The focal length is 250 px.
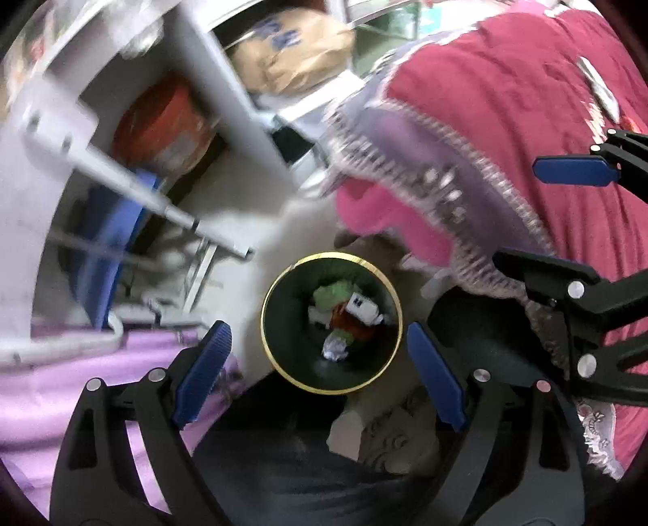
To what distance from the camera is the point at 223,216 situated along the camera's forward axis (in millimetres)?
764

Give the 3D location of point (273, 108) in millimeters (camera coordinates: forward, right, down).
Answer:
(417, -85, -291)

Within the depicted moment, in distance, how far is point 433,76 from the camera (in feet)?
0.54

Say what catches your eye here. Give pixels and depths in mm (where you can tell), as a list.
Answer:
- trash (344,319): 563 mm
- dark leg (282,465)
- black bin (282,356): 432 mm
- purple cloth (61,388)

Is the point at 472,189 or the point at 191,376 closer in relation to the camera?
the point at 191,376

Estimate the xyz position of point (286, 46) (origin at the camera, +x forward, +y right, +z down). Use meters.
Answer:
(0.352, -0.060, -0.413)

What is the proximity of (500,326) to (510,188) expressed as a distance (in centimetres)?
15.5

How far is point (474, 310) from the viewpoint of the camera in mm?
250

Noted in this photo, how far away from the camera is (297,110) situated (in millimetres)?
425

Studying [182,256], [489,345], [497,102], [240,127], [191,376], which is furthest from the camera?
[182,256]

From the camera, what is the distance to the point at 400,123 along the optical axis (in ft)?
0.62

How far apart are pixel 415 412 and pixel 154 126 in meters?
0.79

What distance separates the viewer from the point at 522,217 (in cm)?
14.3

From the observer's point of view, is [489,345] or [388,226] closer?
[489,345]

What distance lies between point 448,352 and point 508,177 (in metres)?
0.15

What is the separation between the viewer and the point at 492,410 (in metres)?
0.05

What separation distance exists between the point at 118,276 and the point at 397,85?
1.659ft

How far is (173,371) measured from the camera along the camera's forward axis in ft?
0.23
